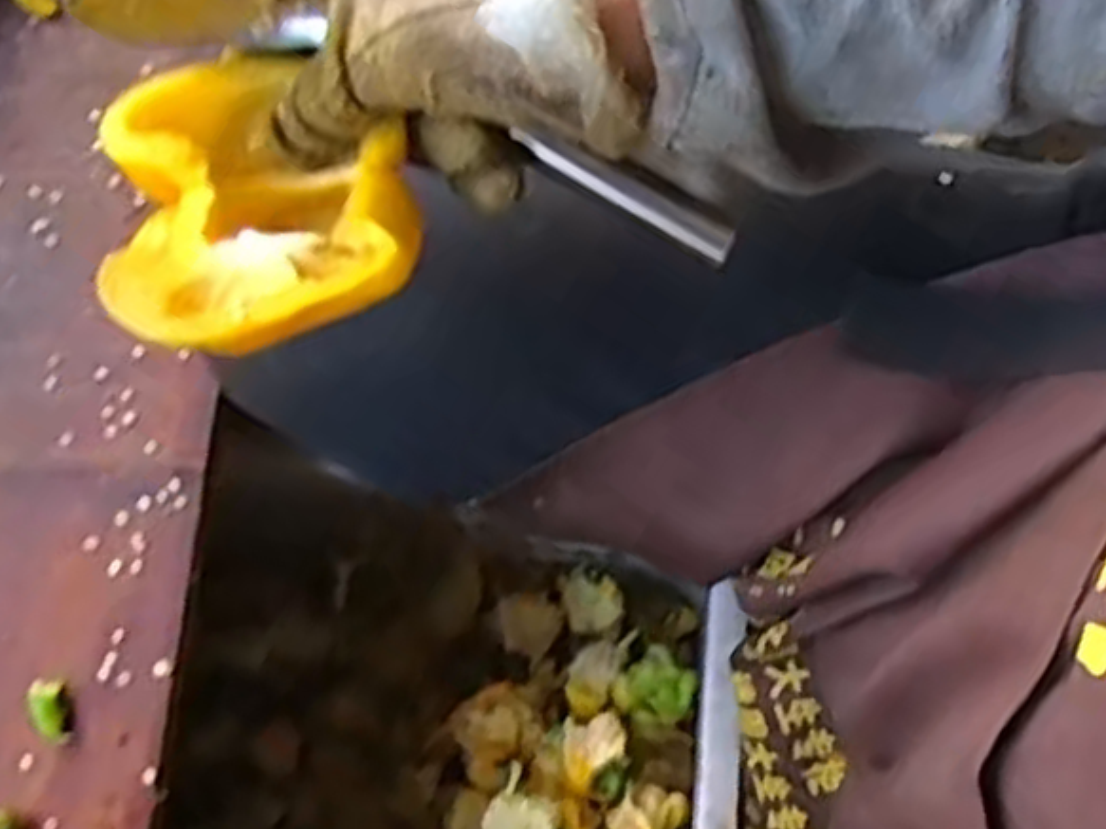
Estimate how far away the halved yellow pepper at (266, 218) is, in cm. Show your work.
Opposite edges: (103, 260), (418, 260)
True span ≈ 9.3 cm
Apparent span = 418 - 103 = 315 px
Focal length ≈ 1230 px
Distance = focal length * true span / apparent span = 1230 * 9.3 / 315 = 36.3 cm
